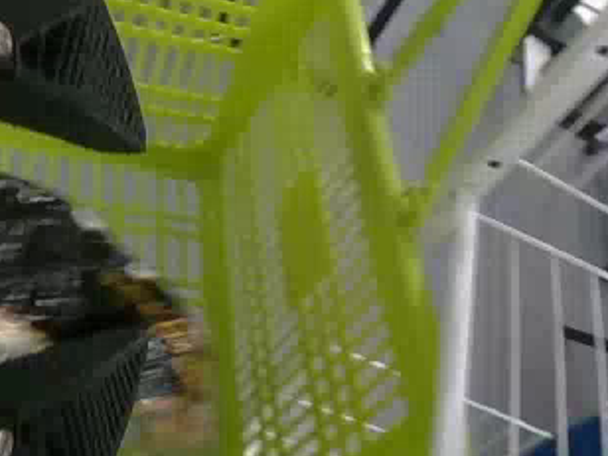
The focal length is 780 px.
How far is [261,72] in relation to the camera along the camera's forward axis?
0.520m

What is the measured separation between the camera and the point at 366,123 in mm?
395

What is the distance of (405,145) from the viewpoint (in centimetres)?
202.7

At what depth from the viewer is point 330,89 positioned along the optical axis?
44.3 cm
